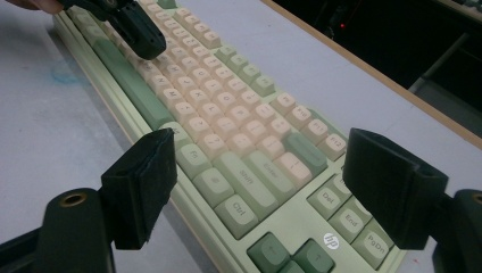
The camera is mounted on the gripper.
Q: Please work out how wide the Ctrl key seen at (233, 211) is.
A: ~0.016 m
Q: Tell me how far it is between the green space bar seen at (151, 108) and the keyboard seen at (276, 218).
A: ~0.118 m
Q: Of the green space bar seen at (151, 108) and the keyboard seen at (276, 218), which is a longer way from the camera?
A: The green space bar
